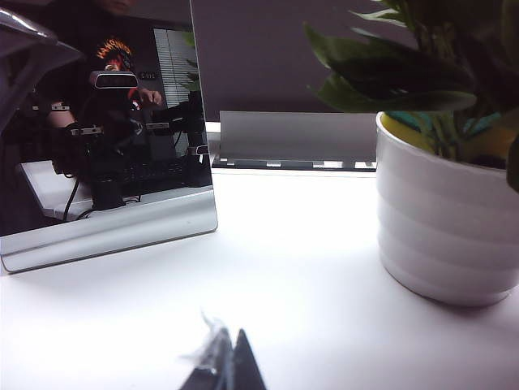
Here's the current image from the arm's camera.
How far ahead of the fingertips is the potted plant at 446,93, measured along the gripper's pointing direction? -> 0.123 metres
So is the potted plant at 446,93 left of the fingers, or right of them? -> right
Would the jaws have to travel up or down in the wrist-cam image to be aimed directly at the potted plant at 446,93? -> up
